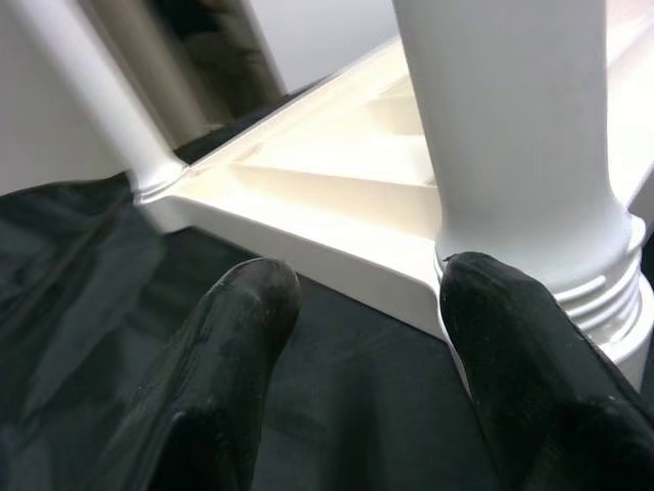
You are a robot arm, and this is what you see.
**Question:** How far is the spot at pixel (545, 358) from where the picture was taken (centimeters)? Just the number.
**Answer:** 6.2

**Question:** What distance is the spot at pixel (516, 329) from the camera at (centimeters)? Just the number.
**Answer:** 6.8

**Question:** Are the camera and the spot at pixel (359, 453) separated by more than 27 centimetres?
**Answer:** no

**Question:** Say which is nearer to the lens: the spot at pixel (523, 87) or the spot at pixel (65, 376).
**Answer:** spot at pixel (523, 87)

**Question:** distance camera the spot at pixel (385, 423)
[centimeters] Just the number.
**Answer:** 15.5

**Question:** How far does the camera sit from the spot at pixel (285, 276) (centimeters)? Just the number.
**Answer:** 9.4

